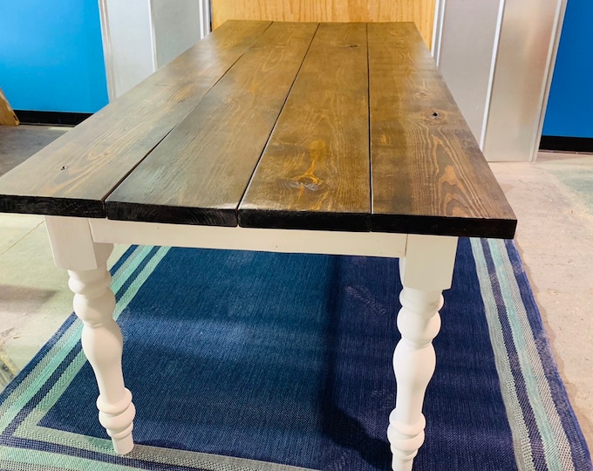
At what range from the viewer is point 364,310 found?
62.9 inches

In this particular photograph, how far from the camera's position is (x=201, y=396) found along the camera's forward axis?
1287 millimetres

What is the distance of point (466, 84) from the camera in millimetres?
2682

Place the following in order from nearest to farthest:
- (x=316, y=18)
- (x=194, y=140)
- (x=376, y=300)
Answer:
(x=194, y=140) < (x=376, y=300) < (x=316, y=18)

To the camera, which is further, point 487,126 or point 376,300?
point 487,126

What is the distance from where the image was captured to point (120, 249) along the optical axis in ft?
6.41

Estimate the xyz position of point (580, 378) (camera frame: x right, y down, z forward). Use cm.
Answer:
(69, 35, 138)

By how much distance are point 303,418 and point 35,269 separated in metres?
1.10

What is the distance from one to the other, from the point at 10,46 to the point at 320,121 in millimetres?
2523

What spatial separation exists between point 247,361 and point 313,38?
1202 mm

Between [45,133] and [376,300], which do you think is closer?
[376,300]

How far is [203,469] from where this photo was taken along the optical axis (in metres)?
1.11

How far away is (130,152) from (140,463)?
618 mm

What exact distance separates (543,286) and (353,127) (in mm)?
978

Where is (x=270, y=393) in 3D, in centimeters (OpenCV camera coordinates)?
(-6, 36, 129)

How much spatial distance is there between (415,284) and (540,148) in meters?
2.34

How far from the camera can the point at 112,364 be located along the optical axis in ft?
3.45

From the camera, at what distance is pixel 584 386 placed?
1351 millimetres

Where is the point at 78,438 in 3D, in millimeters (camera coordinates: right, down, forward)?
(-459, 426, 1184)

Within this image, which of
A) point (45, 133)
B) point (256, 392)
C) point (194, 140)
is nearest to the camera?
point (194, 140)

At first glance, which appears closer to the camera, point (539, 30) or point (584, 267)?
point (584, 267)

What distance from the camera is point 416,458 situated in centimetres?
114

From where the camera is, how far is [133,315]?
157cm
